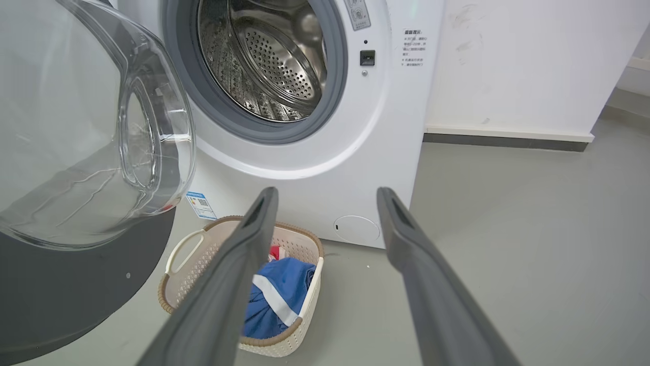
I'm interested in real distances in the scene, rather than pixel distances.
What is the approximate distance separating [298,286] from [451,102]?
84.8 cm

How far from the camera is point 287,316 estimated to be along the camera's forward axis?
46.6 cm

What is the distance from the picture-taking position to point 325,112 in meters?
0.45

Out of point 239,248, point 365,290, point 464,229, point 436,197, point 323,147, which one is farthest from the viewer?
point 436,197

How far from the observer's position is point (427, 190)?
831 millimetres

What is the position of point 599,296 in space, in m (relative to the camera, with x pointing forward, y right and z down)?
(0.514, 0.607, 0.254)

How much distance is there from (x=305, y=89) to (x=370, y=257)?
0.56m

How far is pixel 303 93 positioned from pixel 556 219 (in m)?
0.84

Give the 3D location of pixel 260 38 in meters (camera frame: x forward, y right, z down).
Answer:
(0.762, -0.190, -0.432)

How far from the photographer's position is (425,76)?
1.164 ft

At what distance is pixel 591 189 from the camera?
2.473ft

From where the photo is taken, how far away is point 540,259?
60.1 cm

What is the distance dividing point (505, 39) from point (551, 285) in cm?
71.8

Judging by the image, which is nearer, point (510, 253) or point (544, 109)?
point (510, 253)

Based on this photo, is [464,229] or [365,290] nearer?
[365,290]

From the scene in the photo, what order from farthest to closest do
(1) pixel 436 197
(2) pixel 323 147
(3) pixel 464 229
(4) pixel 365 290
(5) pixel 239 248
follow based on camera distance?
(1) pixel 436 197 → (3) pixel 464 229 → (4) pixel 365 290 → (2) pixel 323 147 → (5) pixel 239 248

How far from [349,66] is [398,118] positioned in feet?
0.37

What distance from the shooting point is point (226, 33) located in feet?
2.43

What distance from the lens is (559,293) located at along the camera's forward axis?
53.4 cm

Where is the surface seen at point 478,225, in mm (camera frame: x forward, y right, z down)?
(698, 436, 127)

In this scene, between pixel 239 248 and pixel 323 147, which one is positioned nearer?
pixel 239 248

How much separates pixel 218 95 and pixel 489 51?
33.12 inches

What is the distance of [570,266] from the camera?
1.893 feet
